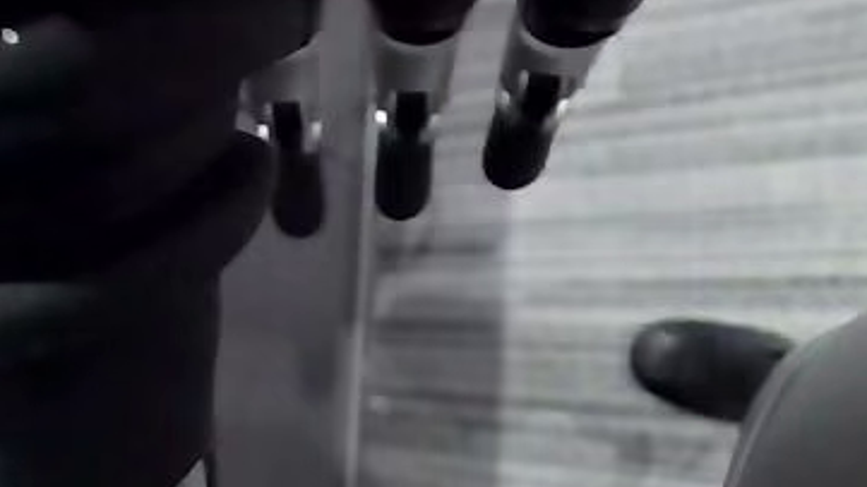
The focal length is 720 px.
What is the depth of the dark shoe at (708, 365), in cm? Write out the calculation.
Actual span ≈ 6.9 cm
Endpoints: (699, 413), (717, 321)
Span in the image = √((717 - 699)² + (413 - 321)²) = 94 px
Distance = focal length · actual span / span in the image = 720 · 6.9 / 94 = 52.9 cm
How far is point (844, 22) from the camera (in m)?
0.513
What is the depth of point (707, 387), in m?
0.524
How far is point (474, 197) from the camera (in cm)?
64.5
